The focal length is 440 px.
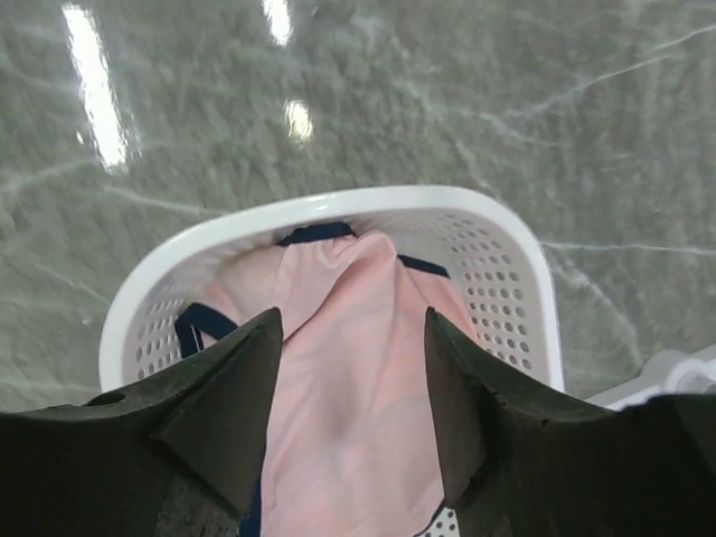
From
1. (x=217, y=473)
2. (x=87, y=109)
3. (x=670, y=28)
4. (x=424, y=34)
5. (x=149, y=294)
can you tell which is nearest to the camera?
(x=217, y=473)

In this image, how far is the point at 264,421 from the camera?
0.125 m

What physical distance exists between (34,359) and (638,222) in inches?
17.94

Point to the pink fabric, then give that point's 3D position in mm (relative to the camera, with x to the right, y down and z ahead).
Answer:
(348,326), at (-11, 38, 279)

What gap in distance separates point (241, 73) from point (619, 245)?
12.65 inches

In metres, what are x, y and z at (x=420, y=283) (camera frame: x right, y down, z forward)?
(0.039, 0.013, 0.321)

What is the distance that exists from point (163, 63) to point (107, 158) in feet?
0.222

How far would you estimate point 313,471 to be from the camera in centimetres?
31.6

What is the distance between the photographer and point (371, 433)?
0.319 m

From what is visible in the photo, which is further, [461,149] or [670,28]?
[670,28]

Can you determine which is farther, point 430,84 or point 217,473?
point 430,84

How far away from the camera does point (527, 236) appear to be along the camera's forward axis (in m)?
0.245

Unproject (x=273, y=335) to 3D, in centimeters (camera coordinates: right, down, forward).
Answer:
(-2.8, 2.1, 13.5)

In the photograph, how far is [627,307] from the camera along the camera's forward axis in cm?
37.4

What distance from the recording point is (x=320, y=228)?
231mm

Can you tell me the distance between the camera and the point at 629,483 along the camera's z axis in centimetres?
3.8

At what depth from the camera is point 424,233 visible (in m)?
0.304

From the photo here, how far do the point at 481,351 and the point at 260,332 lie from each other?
0.059m
